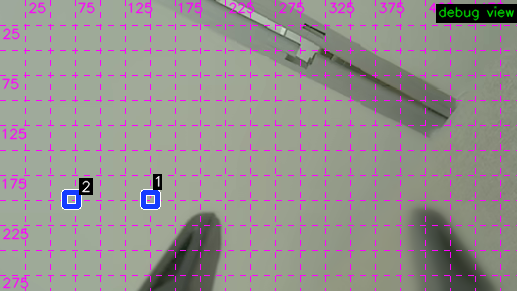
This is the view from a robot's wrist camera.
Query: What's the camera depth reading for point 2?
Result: Looks like 92.0 centimetres.
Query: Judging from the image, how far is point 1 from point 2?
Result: That's roughly 15.3 centimetres.
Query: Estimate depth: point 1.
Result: 89.4 centimetres, roughly.
